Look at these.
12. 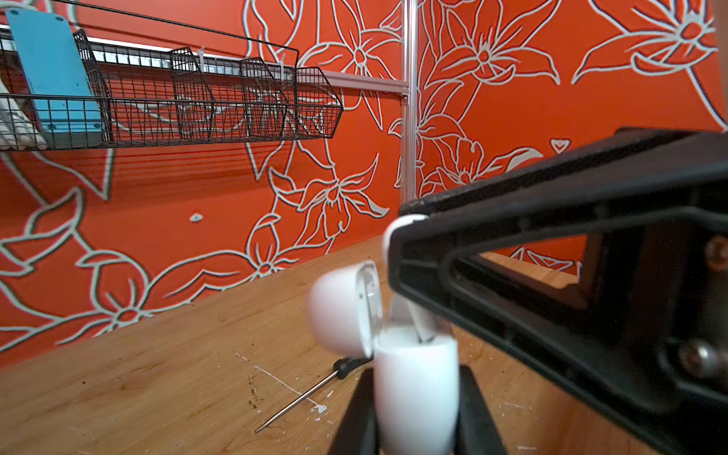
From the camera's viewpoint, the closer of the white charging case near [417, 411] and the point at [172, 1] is the white charging case near [417, 411].
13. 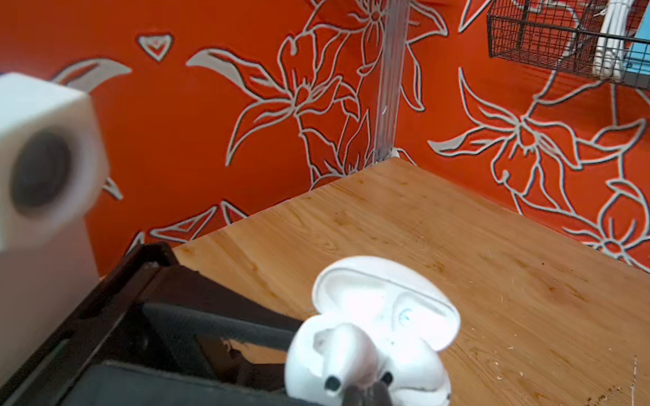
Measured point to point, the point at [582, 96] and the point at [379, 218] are 387 mm apart.
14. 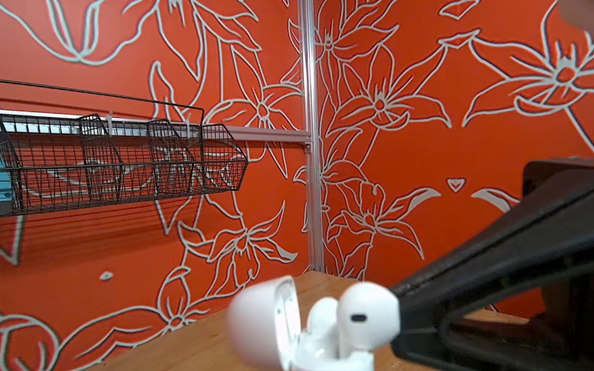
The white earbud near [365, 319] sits 77 mm from the camera.
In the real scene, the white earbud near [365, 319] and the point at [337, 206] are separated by 930 mm, point to point.
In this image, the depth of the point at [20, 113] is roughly 532 mm.
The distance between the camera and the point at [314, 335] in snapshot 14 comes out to 83 mm.
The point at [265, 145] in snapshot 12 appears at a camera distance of 721 mm.
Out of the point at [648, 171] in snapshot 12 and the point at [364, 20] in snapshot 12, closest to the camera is the point at [648, 171] in snapshot 12.
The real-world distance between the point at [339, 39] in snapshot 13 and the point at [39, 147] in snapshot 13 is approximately 692 mm.
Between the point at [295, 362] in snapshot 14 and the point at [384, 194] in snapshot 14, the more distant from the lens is the point at [384, 194] in snapshot 14.
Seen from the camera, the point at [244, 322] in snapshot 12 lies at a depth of 580 mm.
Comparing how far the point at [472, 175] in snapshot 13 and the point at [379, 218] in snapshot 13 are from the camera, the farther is the point at [472, 175] in snapshot 13.
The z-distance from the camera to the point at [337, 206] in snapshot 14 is 999 mm.
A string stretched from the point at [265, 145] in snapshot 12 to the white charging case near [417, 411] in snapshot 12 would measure 711 mm.
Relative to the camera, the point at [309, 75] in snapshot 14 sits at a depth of 1021 mm.
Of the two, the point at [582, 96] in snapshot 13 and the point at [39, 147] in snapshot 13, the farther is the point at [582, 96] in snapshot 13.
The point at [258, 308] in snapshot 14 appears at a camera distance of 84 mm.
